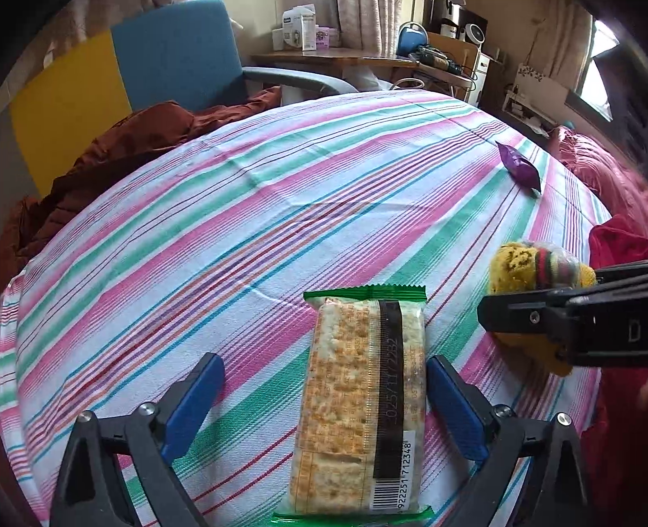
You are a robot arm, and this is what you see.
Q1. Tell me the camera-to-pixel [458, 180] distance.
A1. Relative to the camera, pixel [458, 180] sits at a depth of 20.5cm.

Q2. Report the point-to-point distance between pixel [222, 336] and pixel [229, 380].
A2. From pixel [222, 336] to pixel [229, 380] it is 2.3cm.

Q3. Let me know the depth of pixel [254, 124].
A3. Seen from the camera, pixel [254, 124] lies at a depth of 26.6cm.

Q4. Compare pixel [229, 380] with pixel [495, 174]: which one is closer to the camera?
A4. Of pixel [229, 380] and pixel [495, 174], the one in front from the camera's view is pixel [229, 380].

